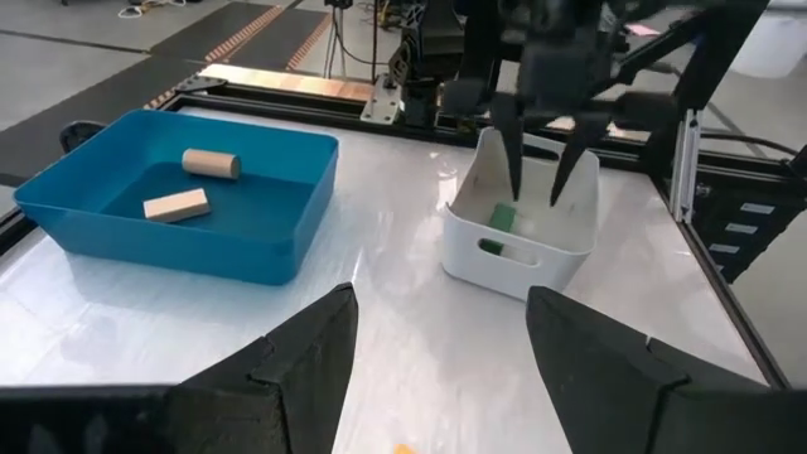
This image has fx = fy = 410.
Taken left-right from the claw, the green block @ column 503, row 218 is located 102 mm to the right.
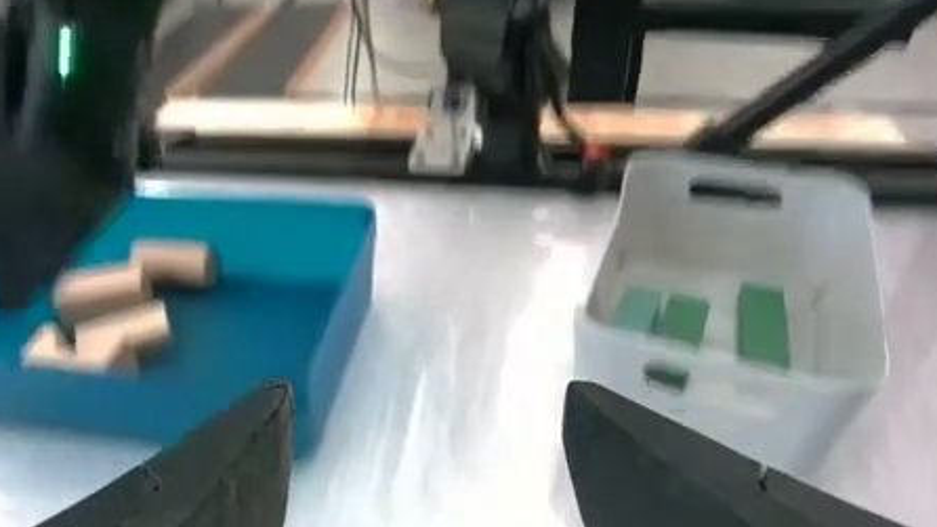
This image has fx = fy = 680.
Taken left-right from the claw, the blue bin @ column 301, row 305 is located 60 mm to the left.
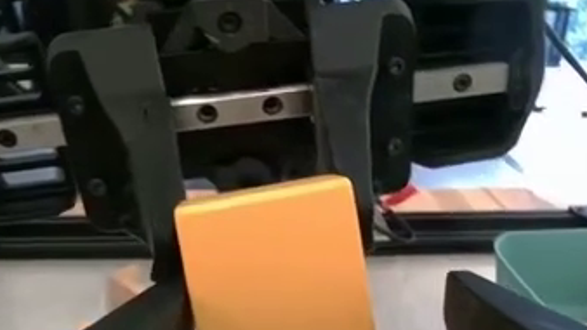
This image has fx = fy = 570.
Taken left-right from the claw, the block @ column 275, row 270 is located 11 mm to the left.
